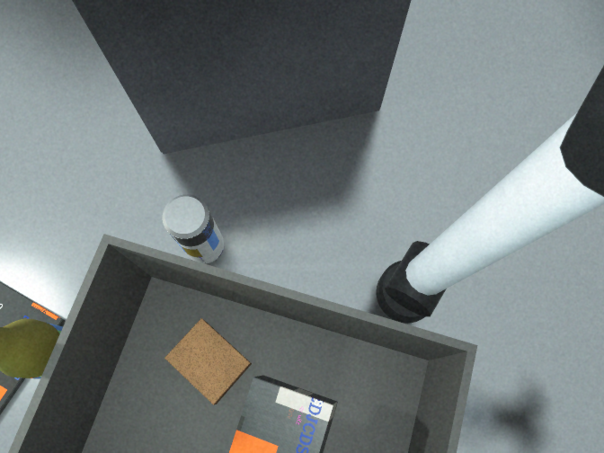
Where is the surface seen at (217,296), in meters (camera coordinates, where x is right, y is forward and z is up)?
(-0.112, 0.698, -0.092)

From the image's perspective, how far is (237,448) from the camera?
0.548 metres

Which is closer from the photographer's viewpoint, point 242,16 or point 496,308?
point 242,16

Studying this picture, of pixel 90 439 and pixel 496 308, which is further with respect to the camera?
pixel 496 308

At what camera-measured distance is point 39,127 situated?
780 millimetres

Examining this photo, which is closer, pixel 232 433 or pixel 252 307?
pixel 232 433

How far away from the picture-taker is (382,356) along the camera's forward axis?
0.680 metres

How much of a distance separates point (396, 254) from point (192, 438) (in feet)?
1.160

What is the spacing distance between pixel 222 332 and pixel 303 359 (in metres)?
0.112

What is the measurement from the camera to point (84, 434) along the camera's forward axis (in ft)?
2.088

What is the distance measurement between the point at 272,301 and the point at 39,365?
247 mm

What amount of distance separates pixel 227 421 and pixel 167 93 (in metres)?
0.408

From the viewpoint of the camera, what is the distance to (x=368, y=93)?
2.406 ft

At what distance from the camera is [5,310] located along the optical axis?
691 millimetres

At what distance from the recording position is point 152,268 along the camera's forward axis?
62.9cm

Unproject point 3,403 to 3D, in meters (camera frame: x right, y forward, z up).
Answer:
(-0.368, 0.657, -0.218)

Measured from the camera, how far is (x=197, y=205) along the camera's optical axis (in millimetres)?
603
